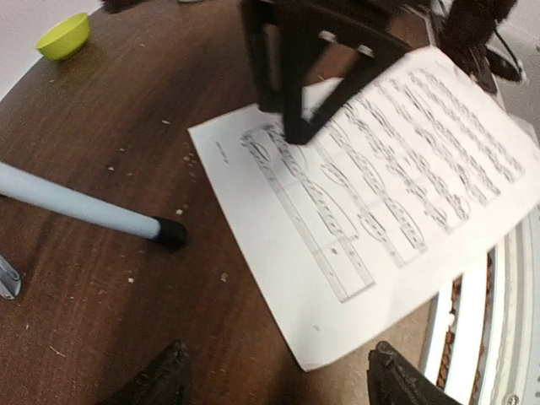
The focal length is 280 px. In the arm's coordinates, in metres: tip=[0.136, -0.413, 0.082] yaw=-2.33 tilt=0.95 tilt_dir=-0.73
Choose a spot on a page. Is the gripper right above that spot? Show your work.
Page: pixel (353, 224)
Spot straight below the gripper: (284, 360)
Gap right in the image ~ 0.047 m
Gap up in the image ~ 0.087 m
Image right, in the arm's axes = (cos(yaw), sin(yaw)) = (cos(-2.33), sin(-2.33)) = (-0.688, -0.725)
Image up, in the arm's axes = (-sin(yaw), cos(yaw)) = (0.725, -0.688)
Move = gap right * image right + gap up * image up = 0.047 * (-0.688, -0.725) + 0.087 * (0.725, -0.688) = (0.031, -0.094) m
Goal = tip + move = (0.136, -0.413) + (0.031, -0.094) = (0.167, -0.507) m
Distance to move = sqrt(0.031**2 + (-0.094)**2) = 0.099 m
Lined up (within 0.02 m)? 0.099 >= 0.02, so no
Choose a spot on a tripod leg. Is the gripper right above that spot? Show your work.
Tripod leg: pixel (79, 208)
Spot straight below the gripper: (284, 360)
Gap right in the image ~ -0.099 m
Gap up in the image ~ 0.059 m
Image right, in the arm's axes = (cos(yaw), sin(yaw)) = (cos(-2.33), sin(-2.33)) = (-0.688, -0.725)
Image up, in the arm's axes = (-sin(yaw), cos(yaw)) = (0.725, -0.688)
Move = gap right * image right + gap up * image up = -0.099 * (-0.688, -0.725) + 0.059 * (0.725, -0.688) = (0.111, 0.031) m
Goal = tip + move = (0.136, -0.413) + (0.111, 0.031) = (0.247, -0.382) m
Distance to move = sqrt(0.111**2 + 0.031**2) = 0.115 m
Lined up (within 0.02 m)? 0.115 >= 0.02, so no
